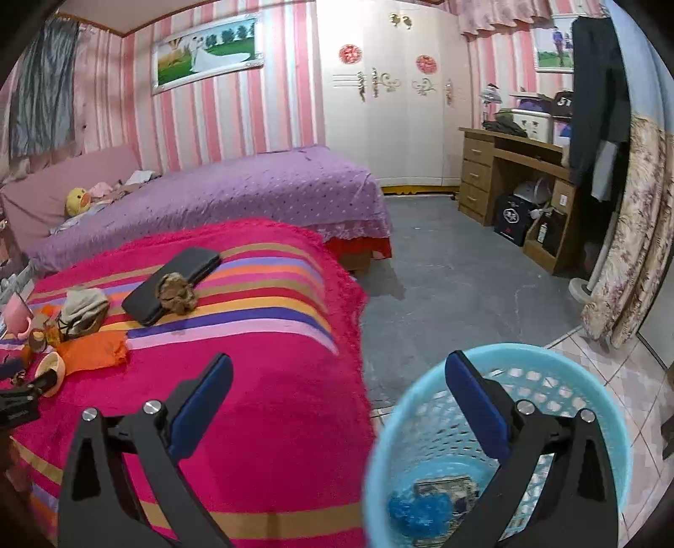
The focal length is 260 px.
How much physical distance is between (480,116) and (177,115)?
3.34 m

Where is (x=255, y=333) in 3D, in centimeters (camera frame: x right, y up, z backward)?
(-7.8, -5.4, -23.4)

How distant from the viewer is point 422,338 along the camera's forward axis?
0.90 m

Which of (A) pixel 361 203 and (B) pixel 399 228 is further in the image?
(B) pixel 399 228

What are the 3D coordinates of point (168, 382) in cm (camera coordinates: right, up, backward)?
(-15.0, -9.3, -18.1)

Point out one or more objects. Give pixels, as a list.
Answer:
- blue basket [590,391]

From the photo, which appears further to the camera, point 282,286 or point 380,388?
point 380,388

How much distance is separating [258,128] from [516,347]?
2.97 meters

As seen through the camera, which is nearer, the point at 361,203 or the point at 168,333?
the point at 168,333

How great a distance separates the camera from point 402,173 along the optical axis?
2.37 m

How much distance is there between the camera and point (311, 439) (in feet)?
0.51

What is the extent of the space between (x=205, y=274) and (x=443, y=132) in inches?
105.27

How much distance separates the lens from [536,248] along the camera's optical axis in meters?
1.28

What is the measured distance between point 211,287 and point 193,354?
10.9 centimetres

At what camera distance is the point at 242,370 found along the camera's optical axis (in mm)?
198

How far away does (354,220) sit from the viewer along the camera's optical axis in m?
1.03

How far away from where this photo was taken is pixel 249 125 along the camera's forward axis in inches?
93.50

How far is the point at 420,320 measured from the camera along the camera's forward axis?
3.208 ft
